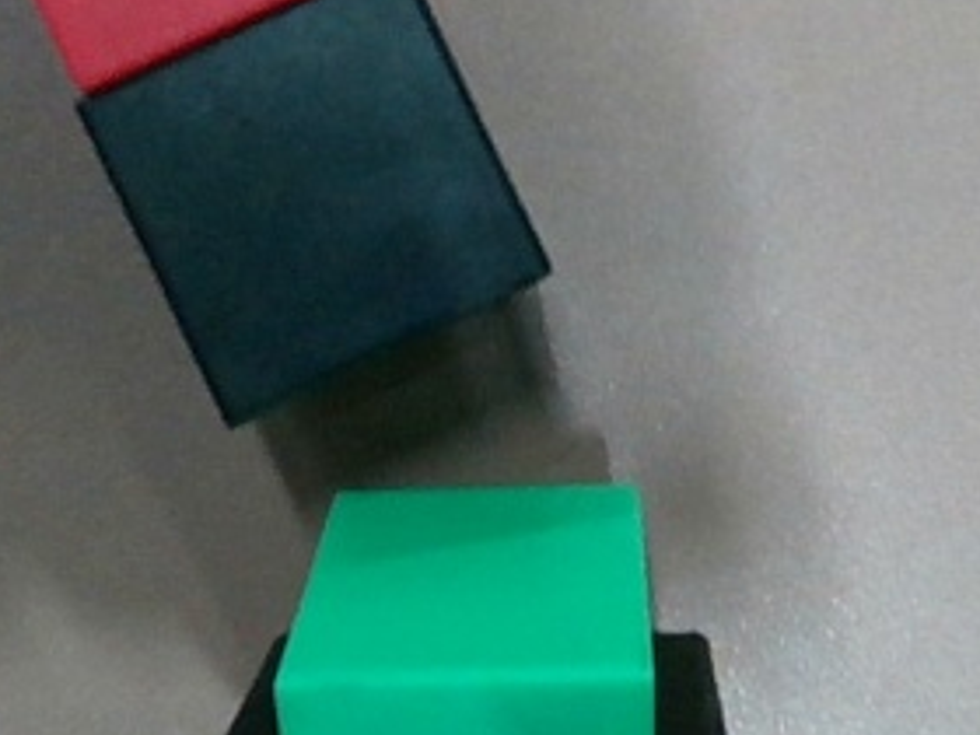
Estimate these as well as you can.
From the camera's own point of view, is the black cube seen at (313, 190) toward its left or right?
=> left
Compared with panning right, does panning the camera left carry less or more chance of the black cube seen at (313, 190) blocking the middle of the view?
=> more
